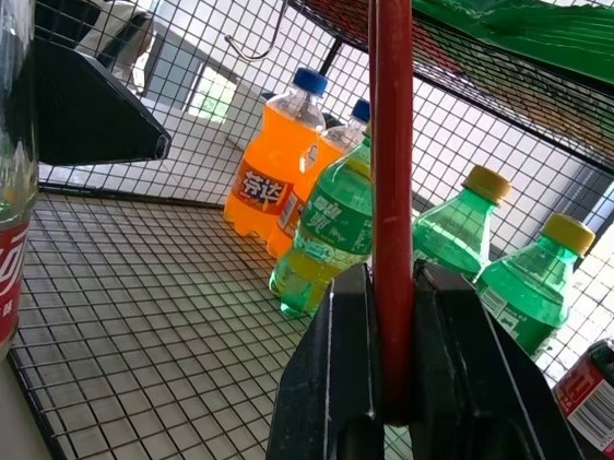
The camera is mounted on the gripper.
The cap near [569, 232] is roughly 0.018m across.
